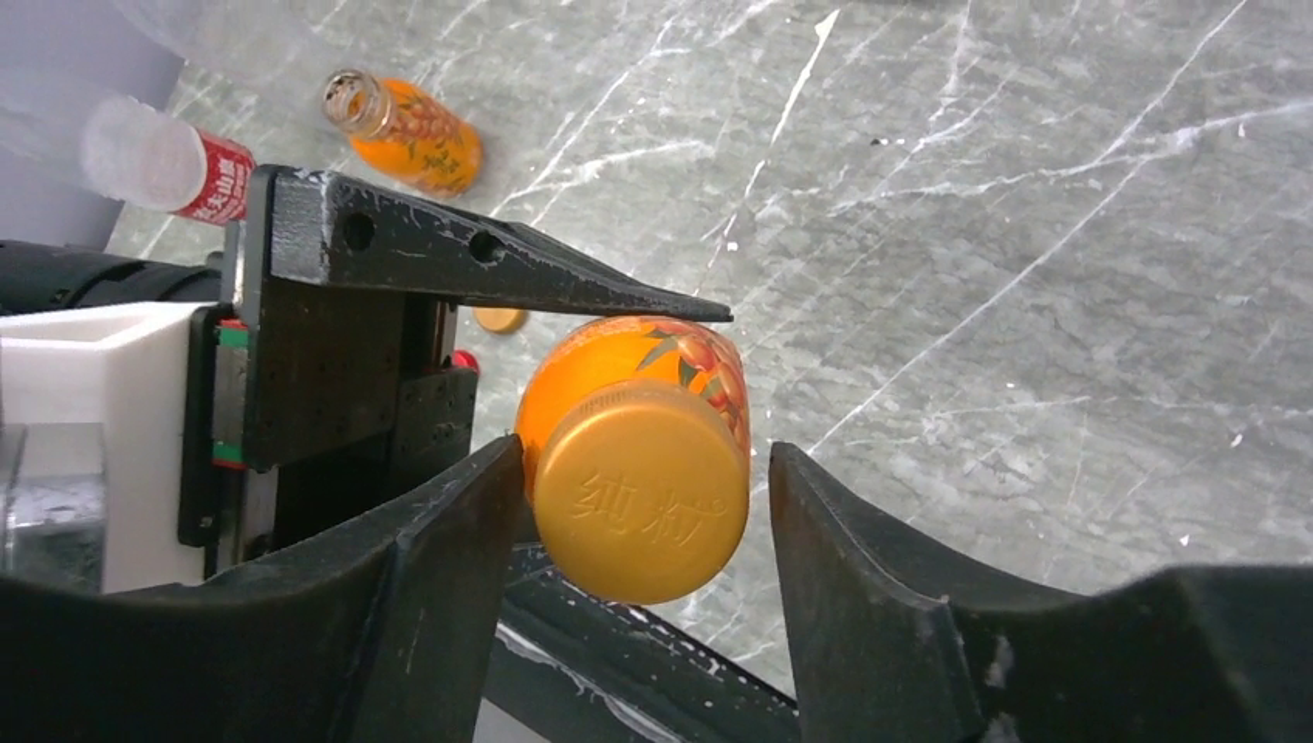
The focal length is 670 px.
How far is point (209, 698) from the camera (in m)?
0.05
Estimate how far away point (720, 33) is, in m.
0.48
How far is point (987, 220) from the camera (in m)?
0.43
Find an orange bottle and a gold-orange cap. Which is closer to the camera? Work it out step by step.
Orange bottle: pixel (412, 138), depth ≈ 44.0 cm
Gold-orange cap: pixel (640, 483), depth ≈ 11.9 cm
Comparison: 11.9 < 44.0
Closer: gold-orange cap
